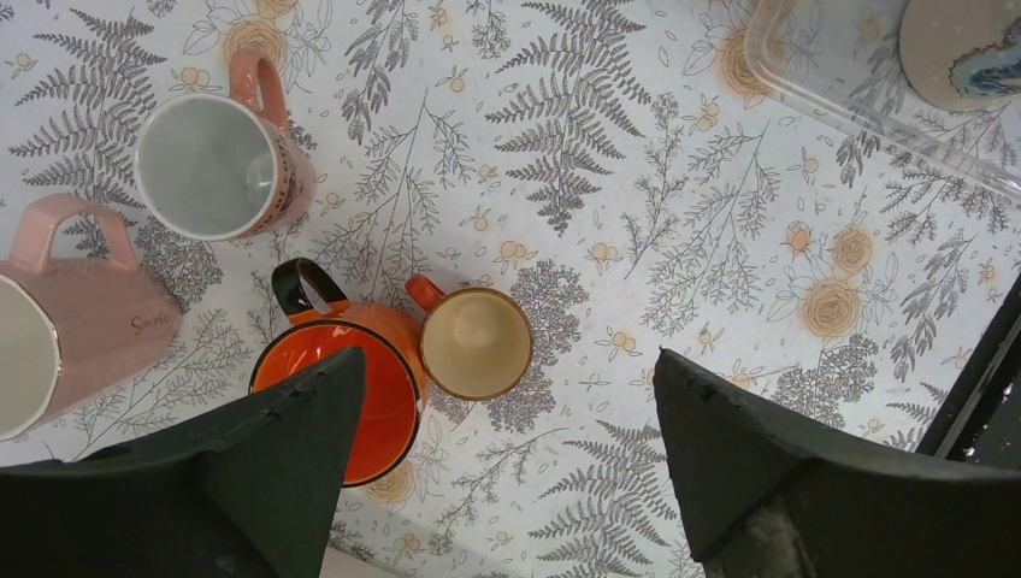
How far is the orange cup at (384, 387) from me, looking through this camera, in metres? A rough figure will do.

0.28 m

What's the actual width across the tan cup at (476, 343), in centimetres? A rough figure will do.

6 cm

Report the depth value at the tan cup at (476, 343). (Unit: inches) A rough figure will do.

12 in

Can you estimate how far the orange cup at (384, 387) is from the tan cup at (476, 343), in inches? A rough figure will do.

2 in

